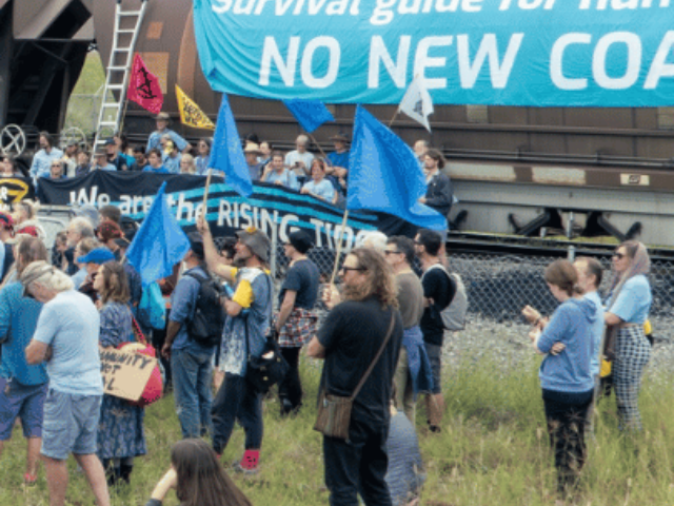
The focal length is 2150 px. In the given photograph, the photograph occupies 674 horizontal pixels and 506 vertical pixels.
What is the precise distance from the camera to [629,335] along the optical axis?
1435 centimetres

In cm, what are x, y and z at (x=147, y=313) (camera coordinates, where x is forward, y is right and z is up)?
(1530, -135, -43)

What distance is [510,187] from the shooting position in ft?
101

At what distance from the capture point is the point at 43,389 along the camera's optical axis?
45.1ft

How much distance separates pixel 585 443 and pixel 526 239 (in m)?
17.5

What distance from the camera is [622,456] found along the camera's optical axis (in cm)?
1370

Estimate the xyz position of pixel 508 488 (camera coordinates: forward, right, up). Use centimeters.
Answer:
(1307, 104, -143)

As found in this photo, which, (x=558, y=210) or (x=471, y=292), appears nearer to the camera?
(x=471, y=292)

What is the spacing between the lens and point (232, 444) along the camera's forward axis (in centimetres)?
1566

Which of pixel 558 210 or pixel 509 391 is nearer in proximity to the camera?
pixel 509 391

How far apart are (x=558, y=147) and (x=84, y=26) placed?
643 inches

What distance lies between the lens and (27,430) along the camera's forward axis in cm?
1376

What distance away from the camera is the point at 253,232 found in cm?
1437

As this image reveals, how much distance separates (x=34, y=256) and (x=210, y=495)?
5.29m

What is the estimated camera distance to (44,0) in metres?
41.8

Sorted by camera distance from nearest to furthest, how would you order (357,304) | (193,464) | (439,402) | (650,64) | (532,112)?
(193,464)
(357,304)
(439,402)
(650,64)
(532,112)

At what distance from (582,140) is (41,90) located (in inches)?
699

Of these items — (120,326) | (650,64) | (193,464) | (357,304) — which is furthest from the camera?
(650,64)

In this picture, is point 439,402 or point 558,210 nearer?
point 439,402

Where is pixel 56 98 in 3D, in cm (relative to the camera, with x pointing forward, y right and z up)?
(4591, -600, 330)

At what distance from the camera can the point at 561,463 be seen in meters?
12.8

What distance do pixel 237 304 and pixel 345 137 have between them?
18431 millimetres

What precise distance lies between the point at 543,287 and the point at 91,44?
882 inches
